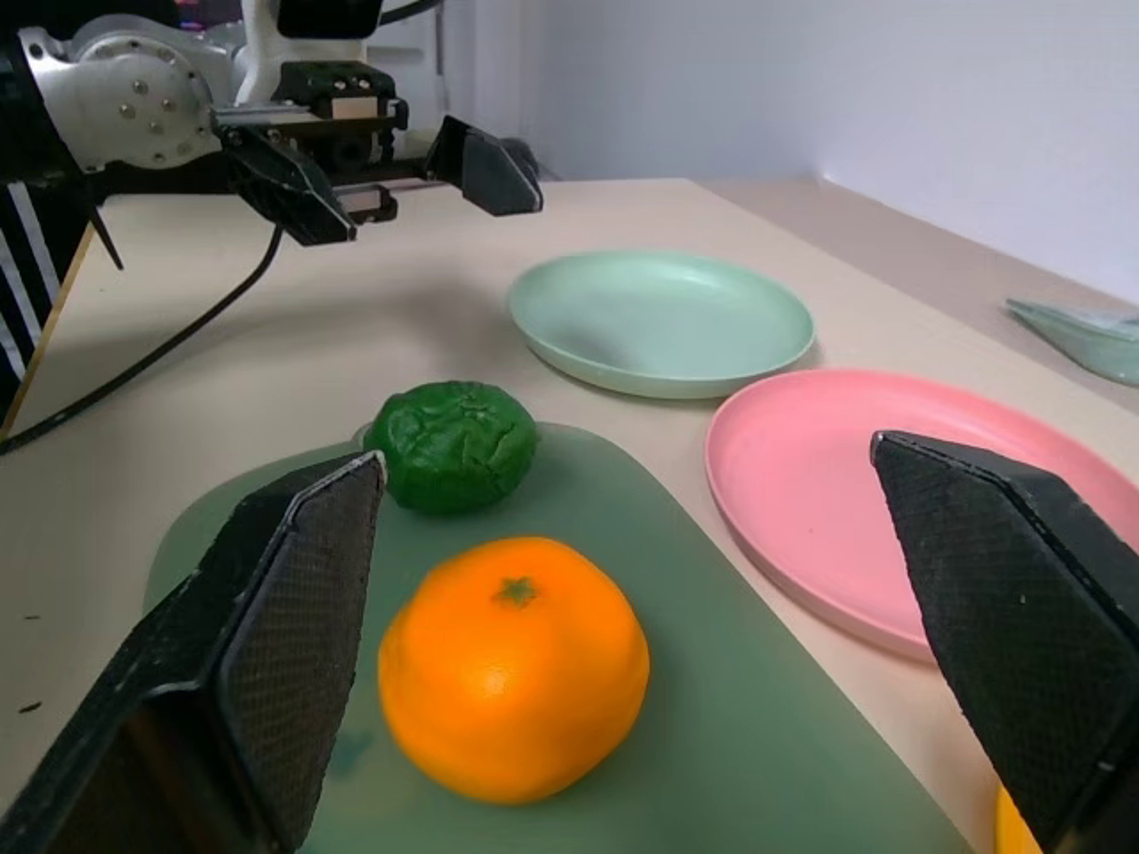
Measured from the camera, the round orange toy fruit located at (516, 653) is 18 cm away.
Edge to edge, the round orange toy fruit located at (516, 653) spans 7 cm.
